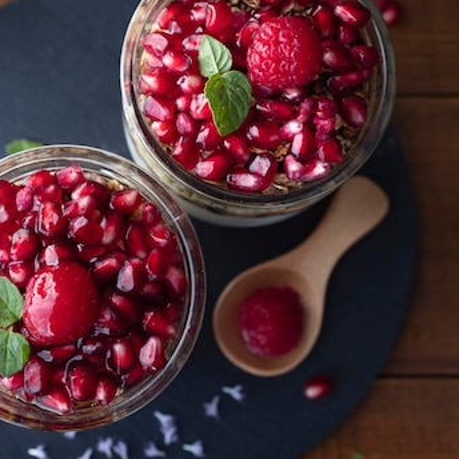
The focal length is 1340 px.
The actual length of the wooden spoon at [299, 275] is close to eight centimetres.
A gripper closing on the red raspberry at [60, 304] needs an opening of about two centimetres.
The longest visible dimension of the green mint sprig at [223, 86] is three centimetres.
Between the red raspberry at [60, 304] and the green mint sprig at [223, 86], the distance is eight centimetres.
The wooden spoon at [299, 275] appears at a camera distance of forty-six centimetres.
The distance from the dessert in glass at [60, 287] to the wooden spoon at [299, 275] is eleven centimetres.
